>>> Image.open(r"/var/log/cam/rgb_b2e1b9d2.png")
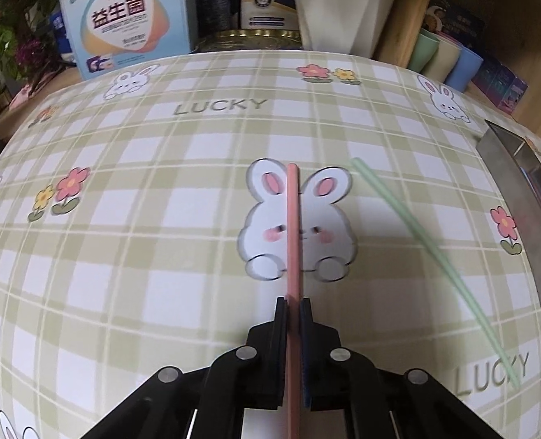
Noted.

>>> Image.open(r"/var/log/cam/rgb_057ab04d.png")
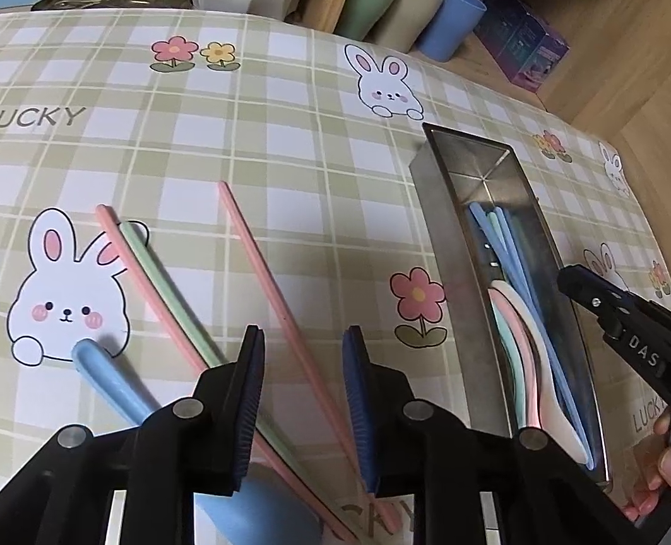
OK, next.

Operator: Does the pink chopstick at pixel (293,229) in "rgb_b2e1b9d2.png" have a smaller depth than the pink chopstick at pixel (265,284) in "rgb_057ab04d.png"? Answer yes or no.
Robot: Yes.
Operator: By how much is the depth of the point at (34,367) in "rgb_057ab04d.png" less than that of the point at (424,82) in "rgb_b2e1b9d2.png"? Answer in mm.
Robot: 142 mm.
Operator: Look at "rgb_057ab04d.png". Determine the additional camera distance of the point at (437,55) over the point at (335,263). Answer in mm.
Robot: 231 mm.
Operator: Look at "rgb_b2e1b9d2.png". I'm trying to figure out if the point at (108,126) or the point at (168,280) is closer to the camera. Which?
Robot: The point at (168,280).
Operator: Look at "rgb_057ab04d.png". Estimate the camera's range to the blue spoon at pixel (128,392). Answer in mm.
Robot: 153 mm.
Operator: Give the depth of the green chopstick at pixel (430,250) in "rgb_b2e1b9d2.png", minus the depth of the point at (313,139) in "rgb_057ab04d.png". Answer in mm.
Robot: -128 mm.
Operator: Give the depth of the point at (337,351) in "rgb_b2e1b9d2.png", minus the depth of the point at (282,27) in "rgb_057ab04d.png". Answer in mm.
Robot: -243 mm.
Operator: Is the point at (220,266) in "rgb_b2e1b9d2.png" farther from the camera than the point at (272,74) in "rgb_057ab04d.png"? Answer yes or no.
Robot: No.
